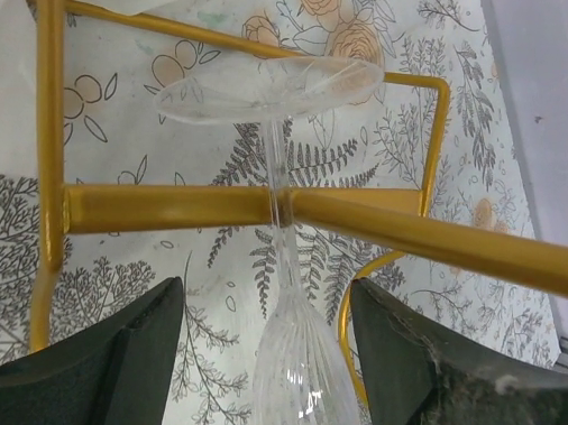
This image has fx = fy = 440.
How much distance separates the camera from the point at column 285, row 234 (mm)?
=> Approximately 143 mm
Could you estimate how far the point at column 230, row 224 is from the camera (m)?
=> Approximately 0.129 m
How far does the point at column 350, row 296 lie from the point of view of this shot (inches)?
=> Approximately 5.7 in
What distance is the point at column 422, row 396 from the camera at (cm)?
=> Approximately 7.8 cm
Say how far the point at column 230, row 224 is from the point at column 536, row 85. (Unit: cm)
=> Approximately 31.4 cm
